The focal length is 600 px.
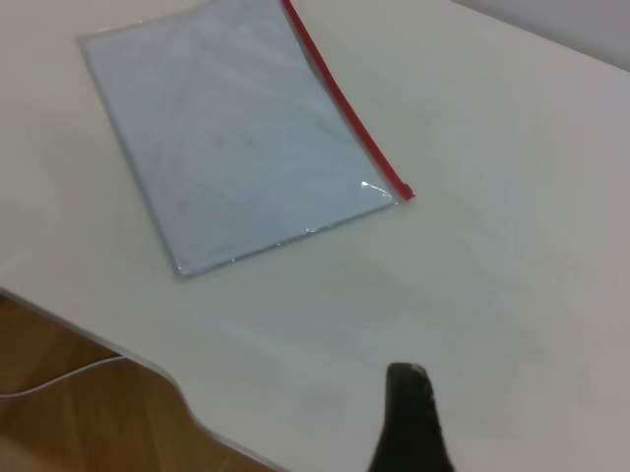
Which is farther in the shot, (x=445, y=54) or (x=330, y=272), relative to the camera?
(x=445, y=54)

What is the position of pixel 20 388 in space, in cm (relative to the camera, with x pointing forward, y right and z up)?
(106.5, -51.0, -26.1)

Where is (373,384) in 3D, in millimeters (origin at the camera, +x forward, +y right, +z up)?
(478, 51, -115)

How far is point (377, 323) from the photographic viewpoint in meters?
0.508

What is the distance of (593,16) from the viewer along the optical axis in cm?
68.6

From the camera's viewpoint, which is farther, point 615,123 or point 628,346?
point 615,123

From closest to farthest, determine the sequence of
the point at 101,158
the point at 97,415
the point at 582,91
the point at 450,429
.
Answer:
1. the point at 450,429
2. the point at 101,158
3. the point at 582,91
4. the point at 97,415

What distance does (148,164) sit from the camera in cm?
56.8

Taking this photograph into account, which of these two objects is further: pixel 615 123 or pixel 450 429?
pixel 615 123

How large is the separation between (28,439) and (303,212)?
760 mm

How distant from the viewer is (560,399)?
1.605 ft

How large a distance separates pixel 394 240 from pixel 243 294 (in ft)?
0.489

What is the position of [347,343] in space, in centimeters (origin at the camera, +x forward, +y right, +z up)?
(49.5, 3.2, -8.5)

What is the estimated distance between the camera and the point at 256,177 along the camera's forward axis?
573mm

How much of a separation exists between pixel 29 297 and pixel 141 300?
8.8 centimetres

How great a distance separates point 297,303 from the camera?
0.509 metres

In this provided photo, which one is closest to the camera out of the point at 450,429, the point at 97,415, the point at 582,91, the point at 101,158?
the point at 450,429

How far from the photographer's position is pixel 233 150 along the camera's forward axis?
587 mm

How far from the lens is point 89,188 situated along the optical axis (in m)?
0.548

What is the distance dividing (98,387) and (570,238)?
851 mm

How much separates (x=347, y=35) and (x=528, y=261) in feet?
1.078

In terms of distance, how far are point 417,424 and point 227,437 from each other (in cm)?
37.3

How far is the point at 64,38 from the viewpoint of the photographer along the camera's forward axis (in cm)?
64.2
